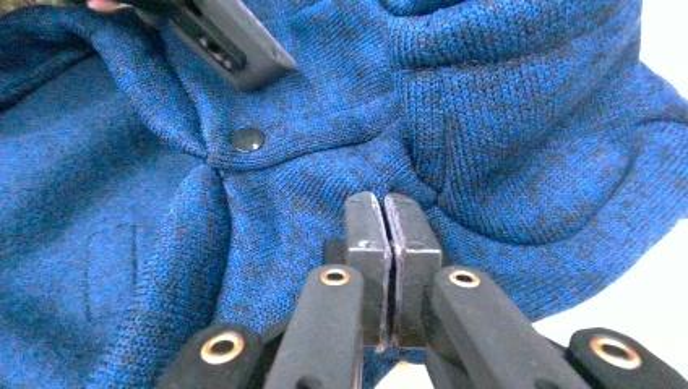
Query: which one closer to camera, the dark snap button located at (x=247, y=140) or the spot at (x=584, y=64)?
Result: spot at (x=584, y=64)
Query: Estimate the camera's range to the knit located at (x=503, y=122). (in cm)
Result: 12.2
Query: Camera-to-spot at (x=252, y=130) range, in cm?
Result: 14.5
Query: What's the distance to the spot at (x=419, y=373) from the camera position, in cm?
Result: 9.5
Query: Find how much deeper the spot at (x=62, y=203) is than the spot at (x=593, y=34) in this image. (in cm)
Result: 4.5
Query: quick q: the spot at (x=232, y=188) under 5.5 centimetres from the cam?
Result: No.
